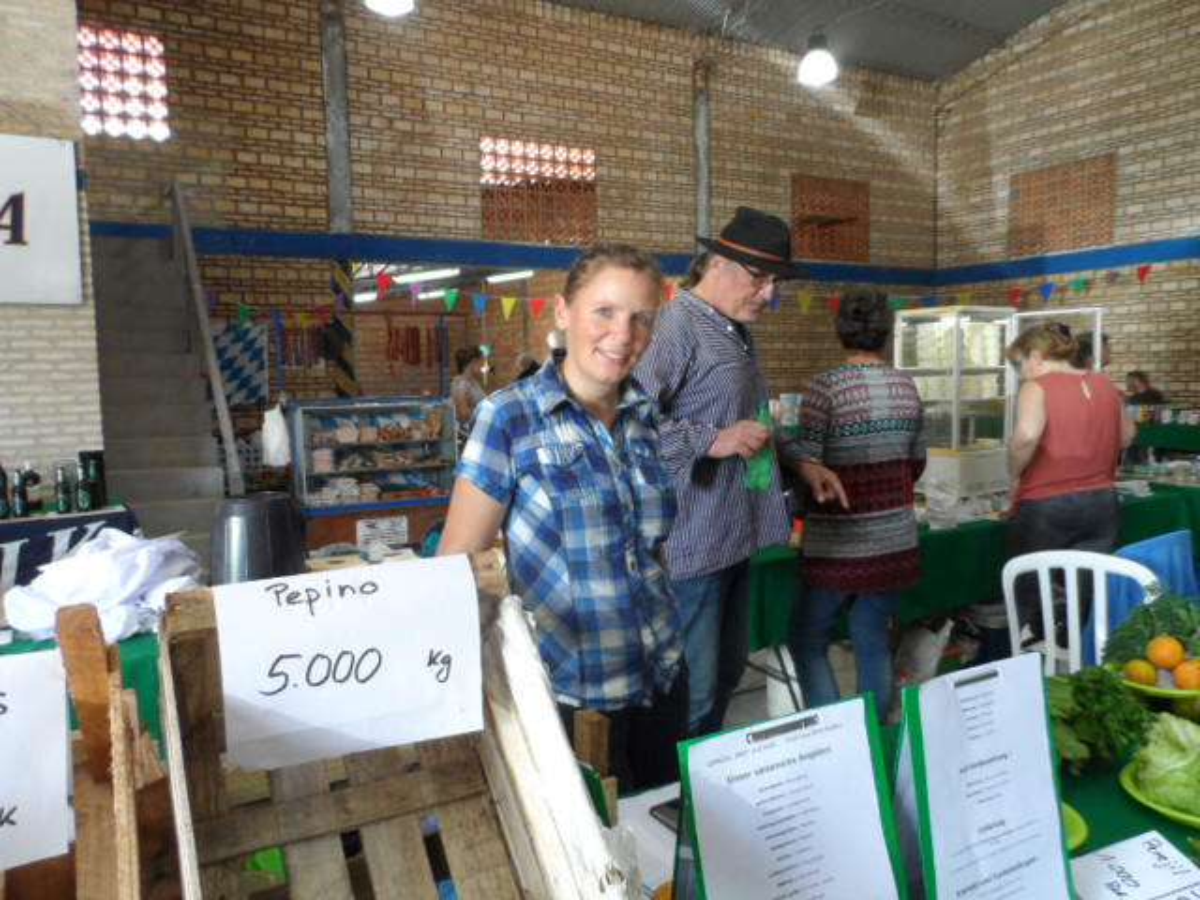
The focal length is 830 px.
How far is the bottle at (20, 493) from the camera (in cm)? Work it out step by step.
Edges: (18, 470), (20, 517)
Real size ≈ 23.2 cm
Apparent size = √((20 − 18)² + (517 − 470)²) = 47 px
Depth = focal length × real size / apparent size = 830 × 23.2 / 47 = 409.7 cm
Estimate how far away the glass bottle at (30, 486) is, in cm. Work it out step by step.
Edges: (28, 461), (37, 510)
Real size ≈ 26.0 cm
Apparent size = √((37 − 28)² + (510 − 461)²) = 50 px
Depth = focal length × real size / apparent size = 830 × 26.0 / 50 = 431.6 cm
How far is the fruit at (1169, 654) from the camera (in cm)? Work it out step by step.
Edges: (1146, 652), (1186, 652)
Real size ≈ 8.7 cm
Apparent size = 1186 − 1146 = 40 px
Depth = focal length × real size / apparent size = 830 × 8.7 / 40 = 180.5 cm
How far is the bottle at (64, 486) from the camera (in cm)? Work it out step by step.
Edges: (60, 464), (65, 513)
Real size ≈ 25.2 cm
Apparent size = √((65 − 60)² + (513 − 464)²) = 49 px
Depth = focal length × real size / apparent size = 830 × 25.2 / 49 = 426.9 cm
